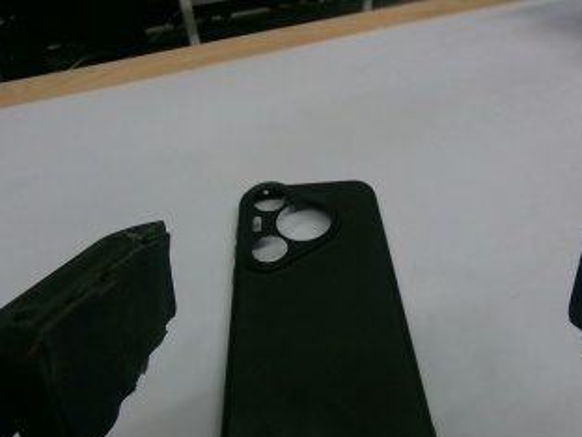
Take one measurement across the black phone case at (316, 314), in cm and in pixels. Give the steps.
Physical size ≈ 7.6 cm
Opposite edges: (232, 314), (403, 314)
Size in pixels = 403 - 232 = 171 px
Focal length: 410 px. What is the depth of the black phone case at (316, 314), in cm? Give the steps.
Depth = focal length * physical size / size in pixels = 410 * 7.6 / 171 = 18.2 cm
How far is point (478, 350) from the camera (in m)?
0.178
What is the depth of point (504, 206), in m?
0.240
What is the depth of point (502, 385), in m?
0.167
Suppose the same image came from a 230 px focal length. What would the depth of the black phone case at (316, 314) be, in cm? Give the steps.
Depth = focal length * physical size / size in pixels = 230 * 7.6 / 171 = 10.2 cm
